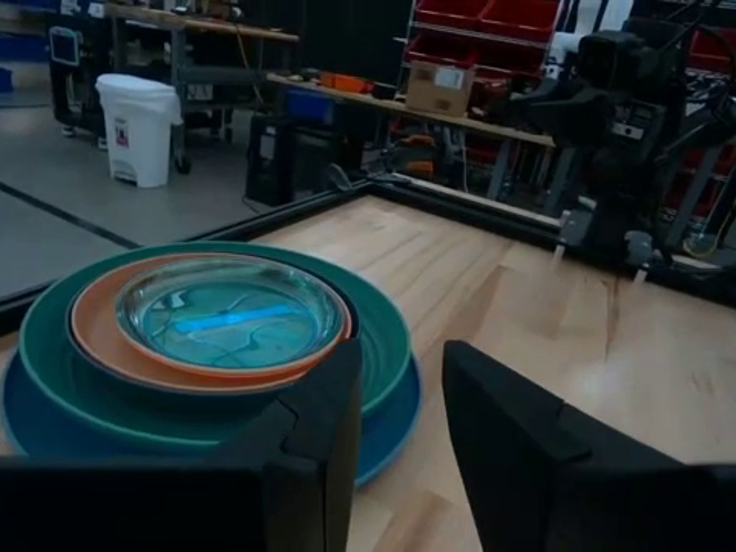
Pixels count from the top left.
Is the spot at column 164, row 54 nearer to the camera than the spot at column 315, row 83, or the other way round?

spot at column 315, row 83

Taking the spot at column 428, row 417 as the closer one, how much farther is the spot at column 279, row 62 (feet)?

11.7

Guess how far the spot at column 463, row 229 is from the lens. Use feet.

2.5

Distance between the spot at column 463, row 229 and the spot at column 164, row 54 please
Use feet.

12.3

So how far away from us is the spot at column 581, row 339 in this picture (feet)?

1.6

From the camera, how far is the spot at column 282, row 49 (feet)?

12.1

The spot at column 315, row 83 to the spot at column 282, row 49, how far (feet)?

2.5

